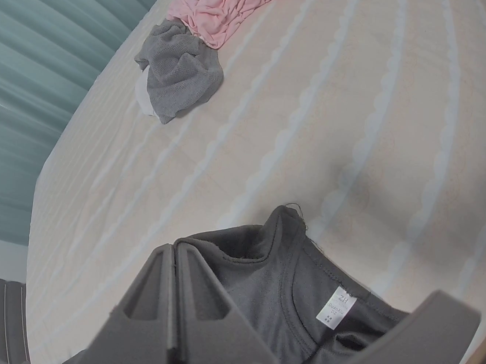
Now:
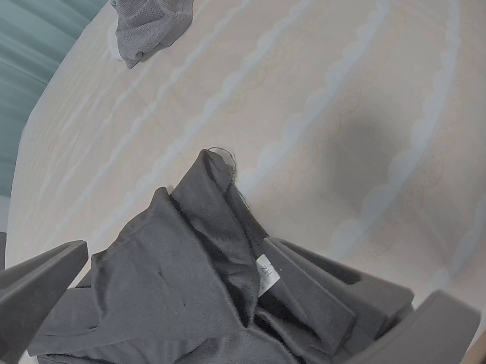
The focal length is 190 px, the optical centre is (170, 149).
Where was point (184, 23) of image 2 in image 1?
[218, 79]
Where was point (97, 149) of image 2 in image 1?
[143, 207]
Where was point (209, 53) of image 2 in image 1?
[253, 111]
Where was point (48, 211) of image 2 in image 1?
[85, 269]
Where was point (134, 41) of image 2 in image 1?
[171, 99]
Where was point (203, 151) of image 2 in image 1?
[279, 208]
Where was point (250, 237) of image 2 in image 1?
[326, 275]
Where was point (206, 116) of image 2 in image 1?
[265, 173]
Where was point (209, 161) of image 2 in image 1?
[282, 216]
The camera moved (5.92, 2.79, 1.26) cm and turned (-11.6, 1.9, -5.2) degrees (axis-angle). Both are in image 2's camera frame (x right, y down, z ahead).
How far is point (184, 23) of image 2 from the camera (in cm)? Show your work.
Same point in image 1: (218, 79)
Lens distortion: too large to triangulate
Depth ≈ 25.1 cm
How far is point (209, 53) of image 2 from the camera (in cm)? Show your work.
Same point in image 1: (253, 111)
Lens distortion: too large to triangulate
Depth ≈ 20.8 cm
